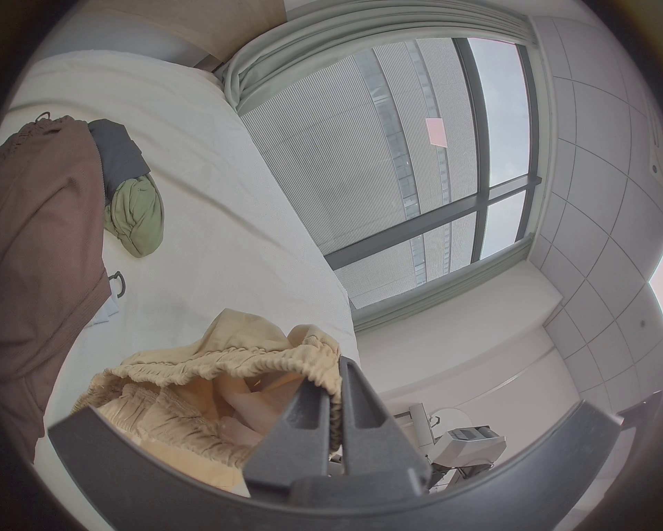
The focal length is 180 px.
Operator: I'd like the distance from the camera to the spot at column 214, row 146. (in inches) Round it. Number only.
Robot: 18
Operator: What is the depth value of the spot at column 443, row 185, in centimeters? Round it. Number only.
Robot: 130
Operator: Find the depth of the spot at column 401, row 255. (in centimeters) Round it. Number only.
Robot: 159
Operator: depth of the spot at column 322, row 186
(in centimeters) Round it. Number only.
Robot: 121
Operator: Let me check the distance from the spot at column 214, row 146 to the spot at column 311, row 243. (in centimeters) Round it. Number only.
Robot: 85
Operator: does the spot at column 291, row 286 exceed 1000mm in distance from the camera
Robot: no
